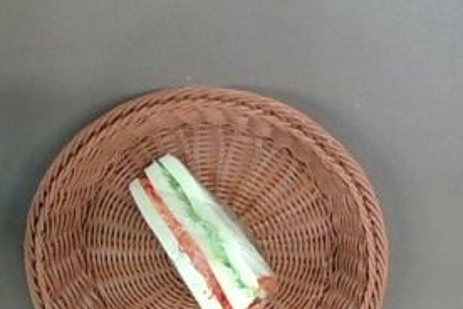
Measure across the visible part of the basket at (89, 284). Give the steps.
Actual size ~ 29.3 cm
Edge pixels: (24, 255), (388, 255)
Apparent size = 388 - 24 = 364 px
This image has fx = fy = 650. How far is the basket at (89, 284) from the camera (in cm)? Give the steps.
Distance from the camera = focal length * actual size / apparent size = 650 * 29.3 / 364 = 52.3 cm
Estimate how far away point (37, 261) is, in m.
0.524
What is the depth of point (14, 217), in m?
0.572
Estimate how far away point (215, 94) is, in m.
0.488
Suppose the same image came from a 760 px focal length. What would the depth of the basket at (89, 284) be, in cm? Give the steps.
Distance from the camera = focal length * actual size / apparent size = 760 * 29.3 / 364 = 61.2 cm
